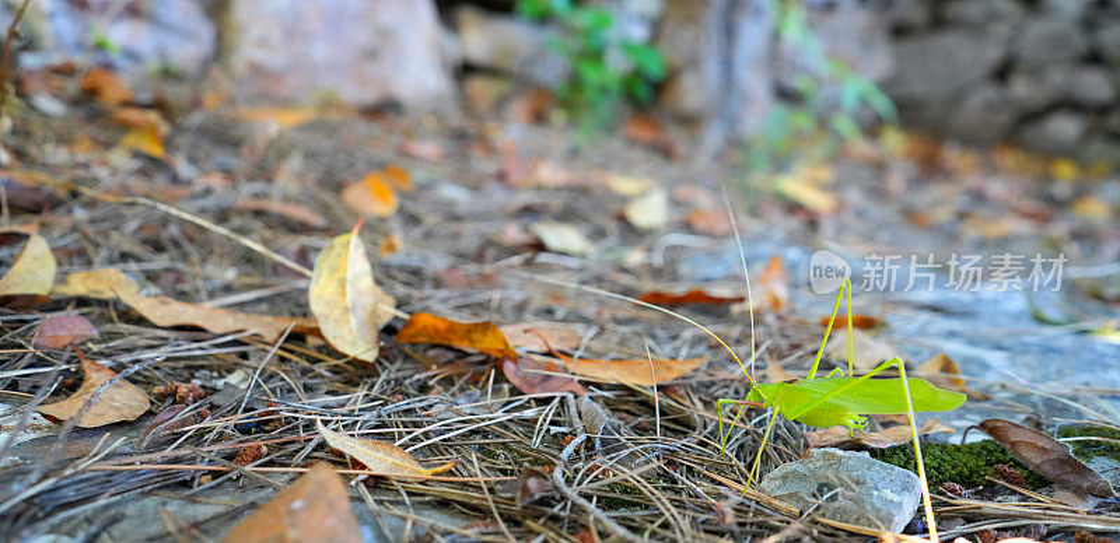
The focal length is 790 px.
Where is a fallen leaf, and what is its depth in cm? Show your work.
Position in the image: (874, 437)
Endpoints: (807, 438), (952, 430)
Apparent span = √((952 - 807)² + (438 - 430)²) = 145 px
Actual span ≈ 3.0 cm
Distance from the camera = focal length · actual span / apparent span = 790 · 3.0 / 145 = 16.3 cm
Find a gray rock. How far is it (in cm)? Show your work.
Position in the image: (849, 487)
Endpoints: (766, 475), (920, 501)
Apparent span = √((920 - 766)² + (501 - 475)²) = 156 px
Actual span ≈ 2.8 cm
Distance from the camera = focal length · actual span / apparent span = 790 · 2.8 / 156 = 14.2 cm
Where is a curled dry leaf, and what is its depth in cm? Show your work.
Position in the image: (177, 308)
Endpoints: (62, 283), (311, 330)
Apparent span = √((311 - 62)² + (330 - 283)²) = 253 px
Actual span ≈ 5.9 cm
Distance from the camera = focal length · actual span / apparent span = 790 · 5.9 / 253 = 18.4 cm
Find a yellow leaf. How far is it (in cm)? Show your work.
Position in the image: (380, 455)
Endpoints: (315, 427), (445, 470)
Apparent span = √((445 - 315)² + (470 - 427)²) = 137 px
Actual span ≈ 2.4 cm
Distance from the camera = focal length · actual span / apparent span = 790 · 2.4 / 137 = 13.8 cm
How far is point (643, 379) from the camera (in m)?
0.172
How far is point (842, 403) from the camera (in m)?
0.137
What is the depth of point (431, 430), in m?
0.155
